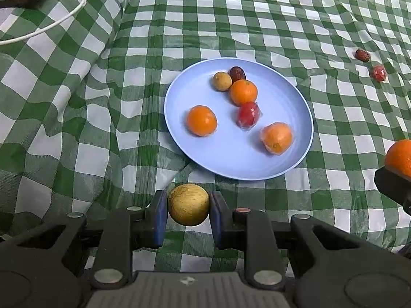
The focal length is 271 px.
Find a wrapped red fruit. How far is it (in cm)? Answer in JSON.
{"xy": [248, 114], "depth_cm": 33.9}
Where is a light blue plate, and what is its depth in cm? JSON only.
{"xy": [270, 157], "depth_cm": 33.1}
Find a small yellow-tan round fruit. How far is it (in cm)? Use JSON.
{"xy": [188, 204], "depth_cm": 12.5}
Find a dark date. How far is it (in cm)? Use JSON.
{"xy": [237, 73], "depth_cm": 38.7}
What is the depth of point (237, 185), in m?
0.311
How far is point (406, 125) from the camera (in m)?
0.375
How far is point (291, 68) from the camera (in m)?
0.435
